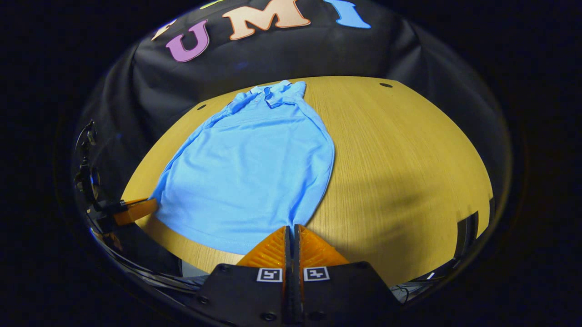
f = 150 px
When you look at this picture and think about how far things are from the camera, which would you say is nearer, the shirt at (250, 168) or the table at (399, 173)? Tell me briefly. The table.
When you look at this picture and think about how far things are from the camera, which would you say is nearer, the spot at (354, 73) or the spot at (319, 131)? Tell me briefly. The spot at (319, 131).
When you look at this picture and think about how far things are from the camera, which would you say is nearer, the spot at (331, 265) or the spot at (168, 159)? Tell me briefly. The spot at (331, 265).
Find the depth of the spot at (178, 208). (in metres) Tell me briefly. About 0.200 m.
